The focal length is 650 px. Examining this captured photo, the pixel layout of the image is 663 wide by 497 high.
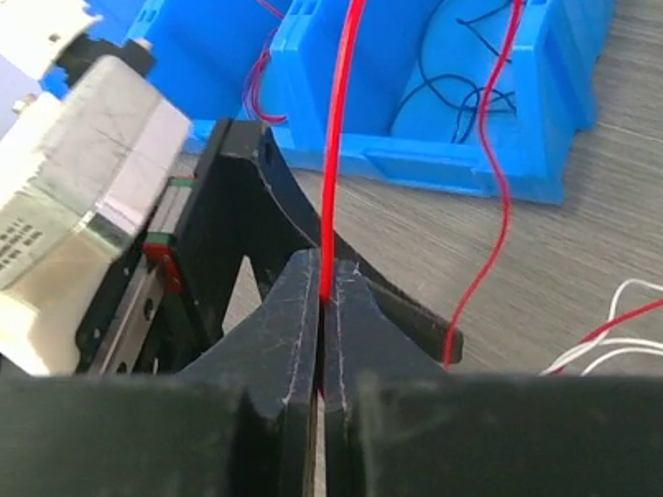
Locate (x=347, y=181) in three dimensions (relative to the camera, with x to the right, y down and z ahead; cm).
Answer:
(1.2, -4.7, 44.9)

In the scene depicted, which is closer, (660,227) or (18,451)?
(18,451)

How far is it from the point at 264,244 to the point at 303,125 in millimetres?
184

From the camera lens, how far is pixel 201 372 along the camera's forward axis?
83 millimetres

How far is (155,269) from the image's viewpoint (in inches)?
6.89

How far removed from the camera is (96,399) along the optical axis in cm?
3.5

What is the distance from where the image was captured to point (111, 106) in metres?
0.131

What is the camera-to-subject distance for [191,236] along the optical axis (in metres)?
0.184

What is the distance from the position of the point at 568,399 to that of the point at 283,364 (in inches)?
2.14

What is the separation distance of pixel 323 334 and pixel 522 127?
23.4 centimetres

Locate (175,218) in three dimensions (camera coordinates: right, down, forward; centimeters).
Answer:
(-4.3, -0.9, 17.8)

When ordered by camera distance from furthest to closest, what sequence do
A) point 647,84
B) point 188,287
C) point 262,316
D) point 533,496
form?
1. point 647,84
2. point 188,287
3. point 262,316
4. point 533,496

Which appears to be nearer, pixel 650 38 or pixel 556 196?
pixel 556 196

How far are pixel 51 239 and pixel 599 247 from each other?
293mm

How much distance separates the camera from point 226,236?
0.696ft

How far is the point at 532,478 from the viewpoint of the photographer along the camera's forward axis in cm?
3.2

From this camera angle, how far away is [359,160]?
0.389 meters

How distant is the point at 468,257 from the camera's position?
381 mm

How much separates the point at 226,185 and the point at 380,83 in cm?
25.1

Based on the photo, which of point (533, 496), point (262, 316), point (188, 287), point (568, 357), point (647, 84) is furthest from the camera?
point (647, 84)

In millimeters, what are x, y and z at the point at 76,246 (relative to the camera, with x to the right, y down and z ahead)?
(-53, -1, 134)

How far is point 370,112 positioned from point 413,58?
0.209 feet

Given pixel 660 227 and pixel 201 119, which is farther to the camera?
pixel 201 119
